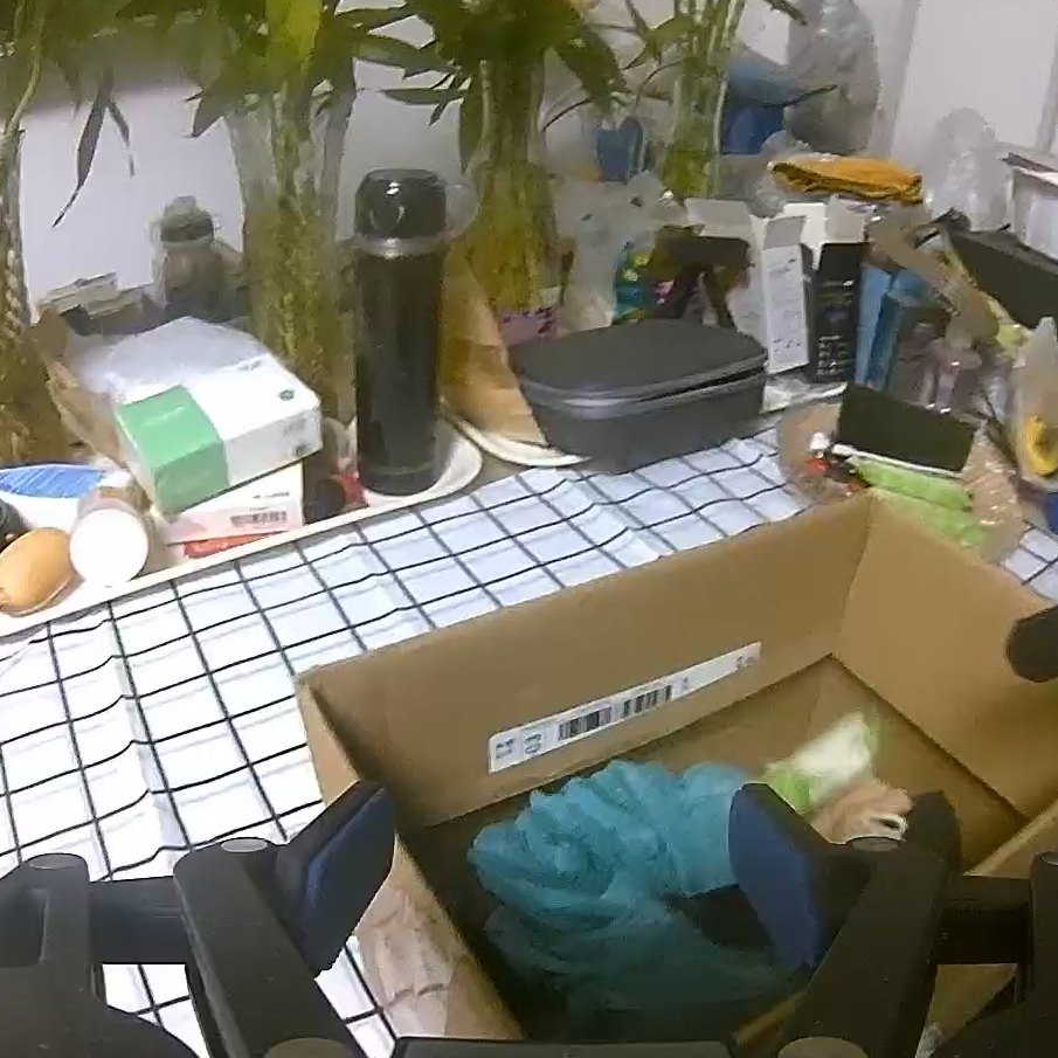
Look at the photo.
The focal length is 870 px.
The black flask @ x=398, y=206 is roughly 5.9 centimetres across.
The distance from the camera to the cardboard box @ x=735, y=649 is 35.5 centimetres.
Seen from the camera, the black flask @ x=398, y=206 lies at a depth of 52.4 centimetres.
